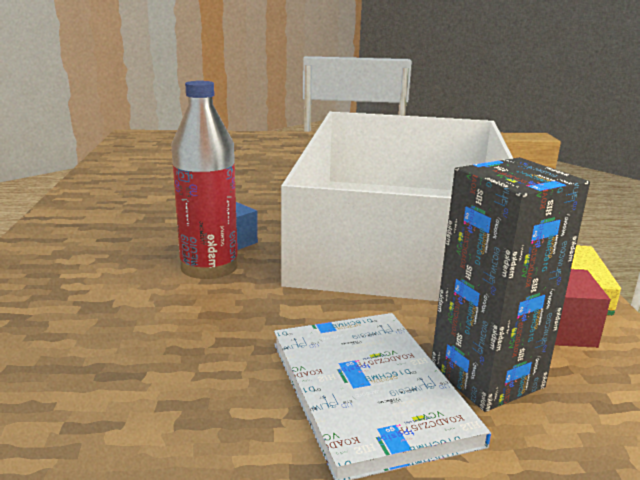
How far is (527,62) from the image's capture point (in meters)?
4.138

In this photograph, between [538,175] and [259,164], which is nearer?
[538,175]

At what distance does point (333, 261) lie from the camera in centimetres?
66.3

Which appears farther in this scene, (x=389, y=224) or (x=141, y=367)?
(x=389, y=224)

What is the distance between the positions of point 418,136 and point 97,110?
323.0 cm

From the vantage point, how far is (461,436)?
17.61 inches

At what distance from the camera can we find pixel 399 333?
1.881ft

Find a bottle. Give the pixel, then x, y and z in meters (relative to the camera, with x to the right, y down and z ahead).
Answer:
(204,188), at (-0.125, -0.056, 0.652)

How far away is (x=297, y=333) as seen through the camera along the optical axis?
1.866 ft

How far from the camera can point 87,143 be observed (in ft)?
12.337

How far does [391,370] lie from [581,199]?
0.679 feet

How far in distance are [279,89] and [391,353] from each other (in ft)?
14.322

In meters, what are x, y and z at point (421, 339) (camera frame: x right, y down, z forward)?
(0.100, 0.098, 0.593)

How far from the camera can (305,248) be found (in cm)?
66.1

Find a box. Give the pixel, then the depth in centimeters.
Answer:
[505,277], 44.6 centimeters

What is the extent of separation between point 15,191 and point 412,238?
3245mm

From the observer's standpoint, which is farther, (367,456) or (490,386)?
(490,386)

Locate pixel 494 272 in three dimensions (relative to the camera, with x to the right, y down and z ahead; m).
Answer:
(0.132, 0.025, 0.456)

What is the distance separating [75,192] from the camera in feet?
3.116
